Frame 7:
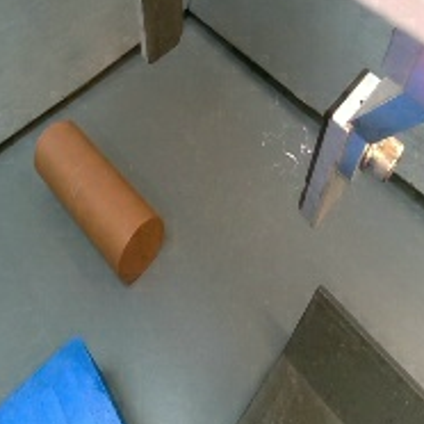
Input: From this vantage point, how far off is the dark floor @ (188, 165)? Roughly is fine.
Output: 298 mm
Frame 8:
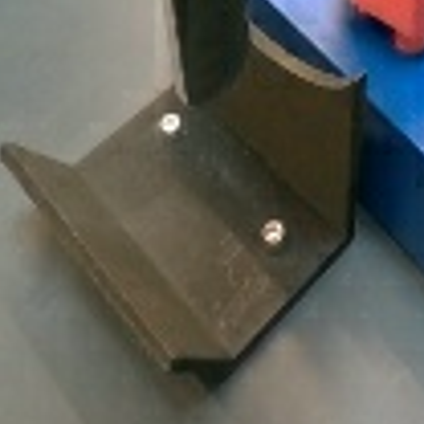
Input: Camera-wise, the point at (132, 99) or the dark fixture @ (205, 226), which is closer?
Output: the dark fixture @ (205, 226)
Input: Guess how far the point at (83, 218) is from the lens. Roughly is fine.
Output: 288 mm
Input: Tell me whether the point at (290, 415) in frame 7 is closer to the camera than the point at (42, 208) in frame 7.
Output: yes
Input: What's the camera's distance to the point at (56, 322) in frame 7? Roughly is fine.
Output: 239 mm
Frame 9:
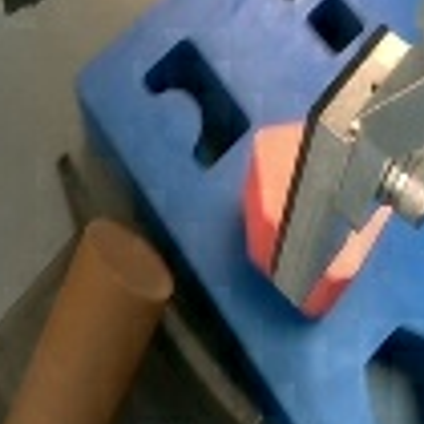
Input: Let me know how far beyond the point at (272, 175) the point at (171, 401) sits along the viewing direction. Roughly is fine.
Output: 64 mm
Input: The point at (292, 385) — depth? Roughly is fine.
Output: 278 mm
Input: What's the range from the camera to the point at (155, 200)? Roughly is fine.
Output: 298 mm
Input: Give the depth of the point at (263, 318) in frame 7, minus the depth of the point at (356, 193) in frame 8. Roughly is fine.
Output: -66 mm
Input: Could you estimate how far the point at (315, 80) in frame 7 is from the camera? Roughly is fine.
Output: 314 mm
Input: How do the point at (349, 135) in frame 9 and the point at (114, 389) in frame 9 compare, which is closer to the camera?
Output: the point at (349, 135) in frame 9
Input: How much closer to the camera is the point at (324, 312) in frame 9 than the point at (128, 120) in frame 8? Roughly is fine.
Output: 71 mm
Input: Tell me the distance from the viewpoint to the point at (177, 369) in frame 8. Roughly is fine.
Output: 237 mm
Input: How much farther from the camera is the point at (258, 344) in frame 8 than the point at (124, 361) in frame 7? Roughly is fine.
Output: 46 mm
